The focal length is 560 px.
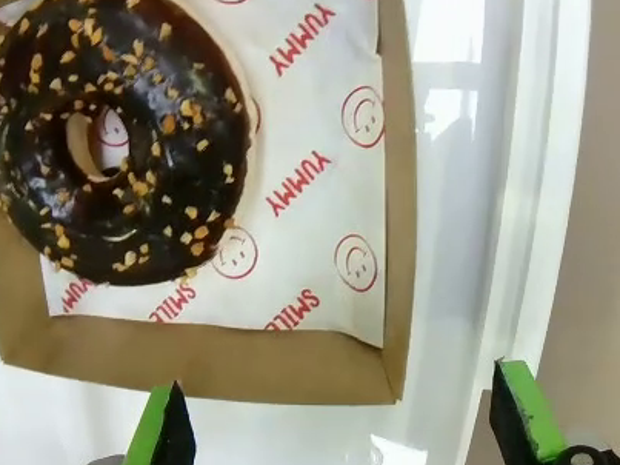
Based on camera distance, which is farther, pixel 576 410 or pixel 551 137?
pixel 576 410

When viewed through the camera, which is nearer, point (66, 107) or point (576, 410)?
point (66, 107)

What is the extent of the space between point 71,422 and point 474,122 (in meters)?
0.206

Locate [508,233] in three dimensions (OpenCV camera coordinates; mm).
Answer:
(56, 0, 150)

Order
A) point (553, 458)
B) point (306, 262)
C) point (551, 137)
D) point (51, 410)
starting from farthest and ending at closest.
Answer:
point (51, 410)
point (306, 262)
point (551, 137)
point (553, 458)

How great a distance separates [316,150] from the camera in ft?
0.564

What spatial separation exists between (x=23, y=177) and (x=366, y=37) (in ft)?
0.369

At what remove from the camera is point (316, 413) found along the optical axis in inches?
7.86

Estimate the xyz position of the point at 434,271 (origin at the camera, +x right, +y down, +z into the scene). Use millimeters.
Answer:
(40, 13, 175)

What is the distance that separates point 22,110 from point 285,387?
0.114 m

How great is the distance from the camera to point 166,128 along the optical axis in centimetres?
13.9

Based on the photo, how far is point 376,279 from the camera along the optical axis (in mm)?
177

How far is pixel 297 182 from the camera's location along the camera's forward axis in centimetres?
17.6

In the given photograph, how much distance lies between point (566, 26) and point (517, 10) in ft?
0.049

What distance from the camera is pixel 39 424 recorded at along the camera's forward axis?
0.751 feet

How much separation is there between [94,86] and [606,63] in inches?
6.05

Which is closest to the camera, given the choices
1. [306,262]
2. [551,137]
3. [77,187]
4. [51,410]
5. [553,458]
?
[553,458]

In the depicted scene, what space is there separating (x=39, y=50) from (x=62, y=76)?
0.038 feet

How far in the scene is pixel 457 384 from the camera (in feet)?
0.571

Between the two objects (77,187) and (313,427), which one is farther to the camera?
(313,427)

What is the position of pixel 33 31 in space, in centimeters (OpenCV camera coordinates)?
(-7.9, -5.6, 13.8)

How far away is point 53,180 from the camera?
156 millimetres

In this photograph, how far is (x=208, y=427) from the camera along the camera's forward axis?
0.210m
